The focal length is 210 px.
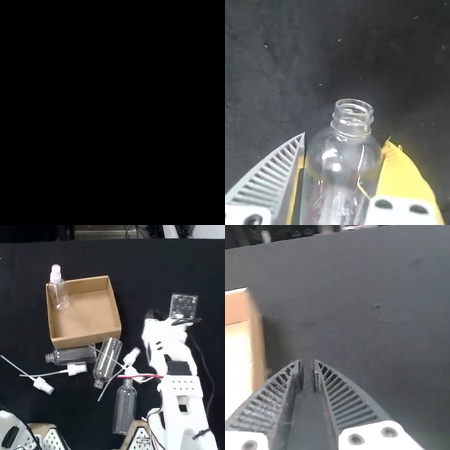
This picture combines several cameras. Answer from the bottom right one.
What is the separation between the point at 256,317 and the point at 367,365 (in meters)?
0.14

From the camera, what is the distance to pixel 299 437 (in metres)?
0.19

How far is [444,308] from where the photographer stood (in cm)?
26.0

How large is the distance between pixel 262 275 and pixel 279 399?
25.4 cm

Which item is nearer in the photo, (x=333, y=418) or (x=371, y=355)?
(x=333, y=418)

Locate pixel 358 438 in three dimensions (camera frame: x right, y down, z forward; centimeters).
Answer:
(0.8, 3.7, 8.0)

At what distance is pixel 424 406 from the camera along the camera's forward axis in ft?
0.67

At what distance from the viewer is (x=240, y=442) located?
2.82 inches

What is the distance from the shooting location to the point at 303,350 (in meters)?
0.24

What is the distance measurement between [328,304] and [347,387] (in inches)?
7.06

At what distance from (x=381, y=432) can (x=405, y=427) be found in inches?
5.19

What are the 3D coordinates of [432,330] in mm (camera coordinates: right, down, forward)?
(105, -8, 246)

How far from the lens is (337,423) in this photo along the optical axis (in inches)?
3.43

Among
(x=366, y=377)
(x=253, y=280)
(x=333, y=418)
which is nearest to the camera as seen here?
(x=333, y=418)

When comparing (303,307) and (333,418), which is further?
(303,307)

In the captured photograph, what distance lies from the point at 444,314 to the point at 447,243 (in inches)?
5.17

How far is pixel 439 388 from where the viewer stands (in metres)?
0.21

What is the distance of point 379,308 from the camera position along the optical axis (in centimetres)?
26.5

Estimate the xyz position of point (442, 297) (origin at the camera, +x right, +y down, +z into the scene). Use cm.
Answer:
(12.7, -4.9, 26.9)

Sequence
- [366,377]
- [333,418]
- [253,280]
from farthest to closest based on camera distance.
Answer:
[253,280]
[366,377]
[333,418]

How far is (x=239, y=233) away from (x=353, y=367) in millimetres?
574

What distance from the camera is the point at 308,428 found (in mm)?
198
